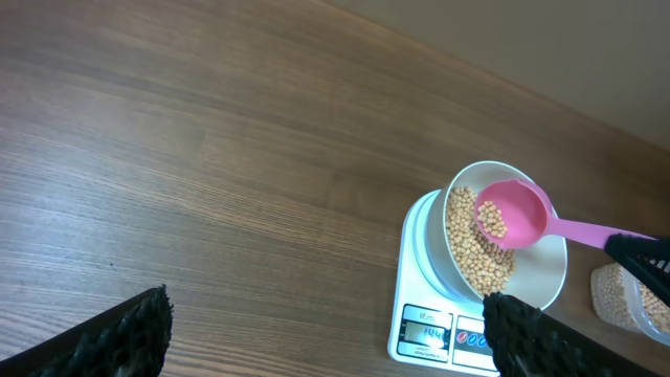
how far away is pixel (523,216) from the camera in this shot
14.4 inches
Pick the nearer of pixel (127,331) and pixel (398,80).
Pixel (127,331)
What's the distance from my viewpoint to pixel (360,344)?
14.8 inches
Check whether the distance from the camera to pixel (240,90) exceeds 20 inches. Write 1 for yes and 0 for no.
0
